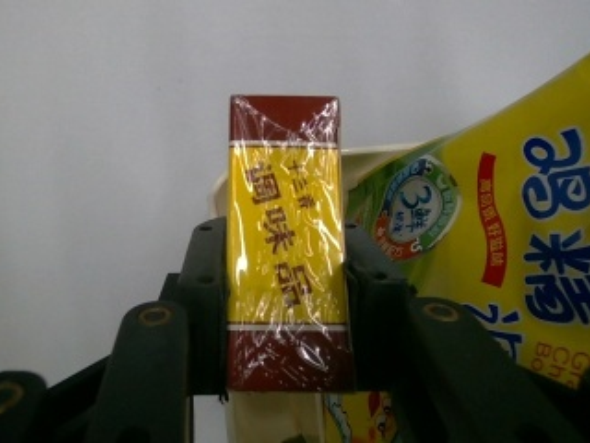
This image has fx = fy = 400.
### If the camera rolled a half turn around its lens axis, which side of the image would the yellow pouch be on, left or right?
Left

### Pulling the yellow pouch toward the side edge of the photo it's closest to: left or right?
Right

